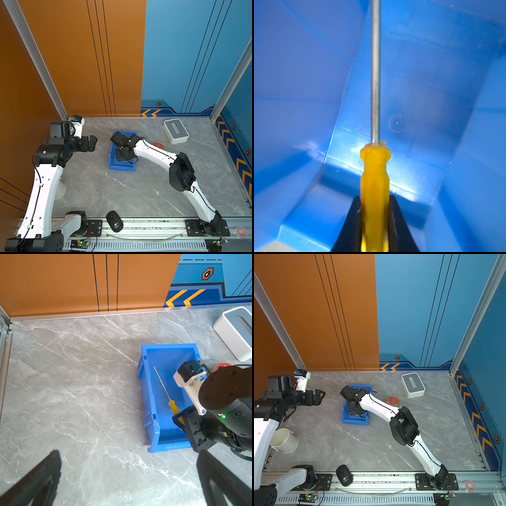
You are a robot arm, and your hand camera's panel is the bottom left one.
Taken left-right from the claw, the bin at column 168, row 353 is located 107 mm right.
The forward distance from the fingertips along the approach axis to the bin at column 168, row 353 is 311 mm.
